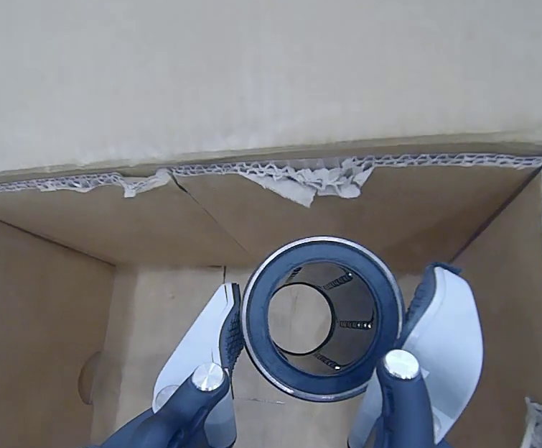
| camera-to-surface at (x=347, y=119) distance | 13.5 centimetres |
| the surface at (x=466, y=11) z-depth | 12.6 centimetres |
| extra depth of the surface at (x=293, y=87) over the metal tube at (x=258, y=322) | 3.1 centimetres |
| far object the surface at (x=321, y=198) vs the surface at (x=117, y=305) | the surface at (x=117, y=305) |
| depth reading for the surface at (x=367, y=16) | 13.4 centimetres |
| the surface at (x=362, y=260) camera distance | 11.3 centimetres |
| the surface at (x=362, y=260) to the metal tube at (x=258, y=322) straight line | 3.9 centimetres |
